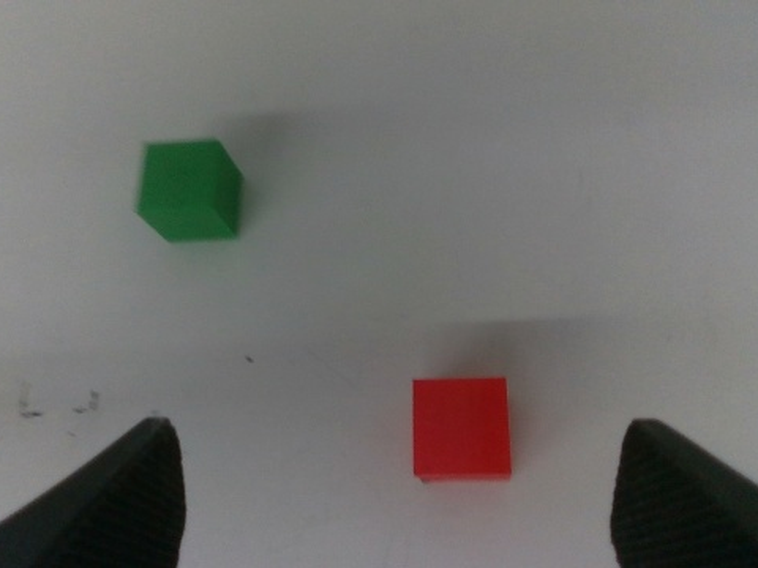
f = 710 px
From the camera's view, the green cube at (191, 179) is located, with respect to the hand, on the left.
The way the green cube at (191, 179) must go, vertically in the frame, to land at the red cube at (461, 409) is down.
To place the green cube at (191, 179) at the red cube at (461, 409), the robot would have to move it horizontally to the right in the image.
